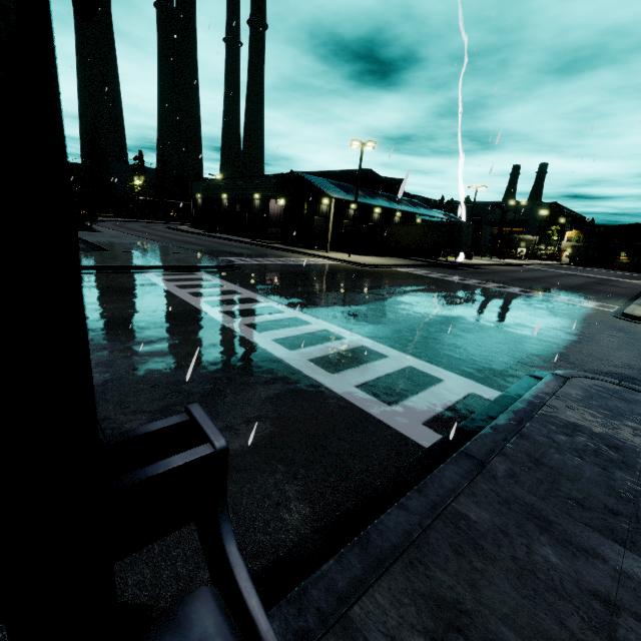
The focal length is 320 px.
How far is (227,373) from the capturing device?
604 cm

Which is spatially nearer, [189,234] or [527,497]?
[527,497]

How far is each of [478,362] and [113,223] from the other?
5943 cm

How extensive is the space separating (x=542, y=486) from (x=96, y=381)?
21.3 feet

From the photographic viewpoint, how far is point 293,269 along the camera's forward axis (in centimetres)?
2045

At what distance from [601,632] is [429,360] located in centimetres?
560

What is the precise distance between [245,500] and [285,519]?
0.48 meters

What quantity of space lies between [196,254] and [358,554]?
21.0m

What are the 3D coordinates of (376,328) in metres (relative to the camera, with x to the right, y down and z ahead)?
(1.70, 0.23, 9.82)

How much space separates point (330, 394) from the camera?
18.5 ft

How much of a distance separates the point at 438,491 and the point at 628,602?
1492mm

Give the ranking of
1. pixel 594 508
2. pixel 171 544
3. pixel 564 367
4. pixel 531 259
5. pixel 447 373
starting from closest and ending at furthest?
pixel 171 544, pixel 594 508, pixel 447 373, pixel 564 367, pixel 531 259

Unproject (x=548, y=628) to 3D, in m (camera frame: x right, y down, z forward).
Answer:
(1.60, 2.16, 2.25)

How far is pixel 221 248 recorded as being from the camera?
29078mm

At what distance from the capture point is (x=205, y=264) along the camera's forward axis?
1689 cm

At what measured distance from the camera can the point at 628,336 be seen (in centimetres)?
1202

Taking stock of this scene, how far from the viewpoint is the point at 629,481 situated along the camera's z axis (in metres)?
3.81

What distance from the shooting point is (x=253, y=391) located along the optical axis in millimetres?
5492

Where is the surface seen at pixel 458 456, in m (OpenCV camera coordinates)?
(1.68, 1.66, 3.91)

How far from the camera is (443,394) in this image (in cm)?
607

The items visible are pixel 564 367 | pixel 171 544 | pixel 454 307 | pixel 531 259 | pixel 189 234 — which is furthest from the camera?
pixel 531 259

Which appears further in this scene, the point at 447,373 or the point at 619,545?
the point at 447,373

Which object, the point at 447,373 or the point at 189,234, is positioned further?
the point at 189,234
